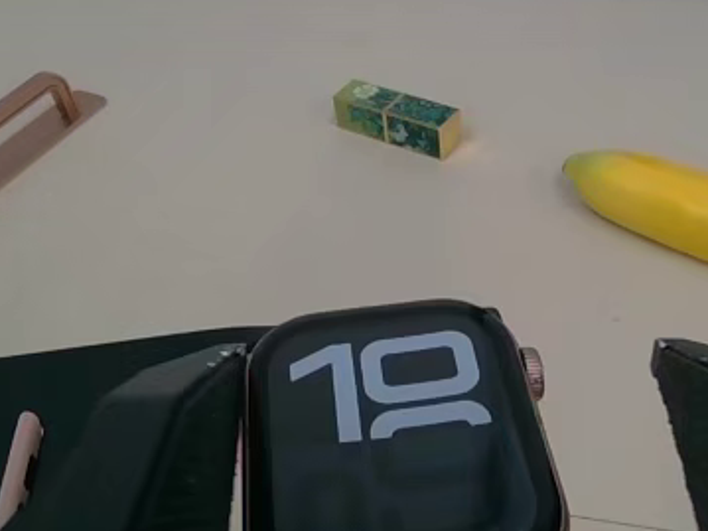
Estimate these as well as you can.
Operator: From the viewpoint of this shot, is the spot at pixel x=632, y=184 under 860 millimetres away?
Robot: yes
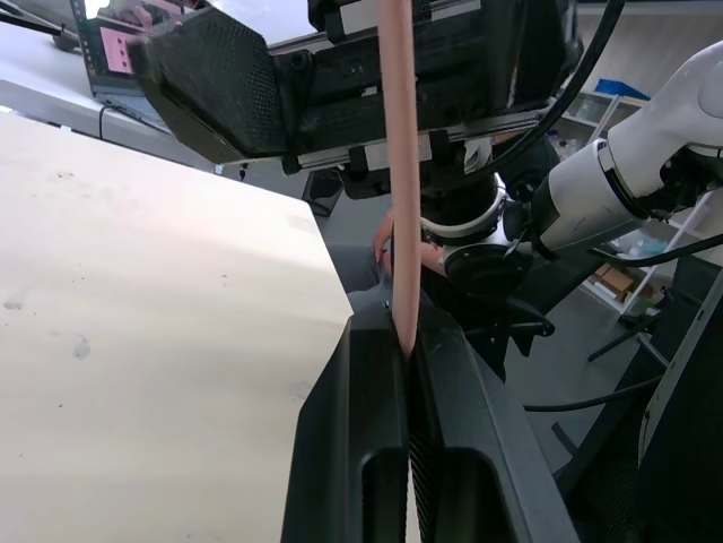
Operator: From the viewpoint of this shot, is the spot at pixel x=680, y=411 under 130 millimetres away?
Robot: no
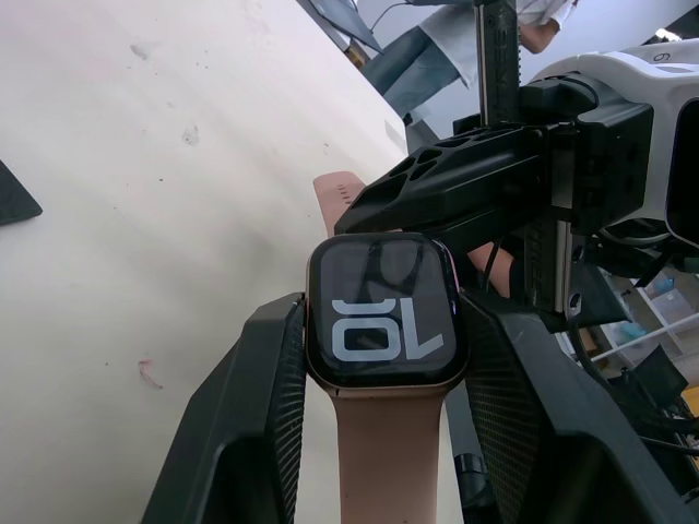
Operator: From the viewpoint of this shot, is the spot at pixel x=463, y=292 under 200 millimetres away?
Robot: yes
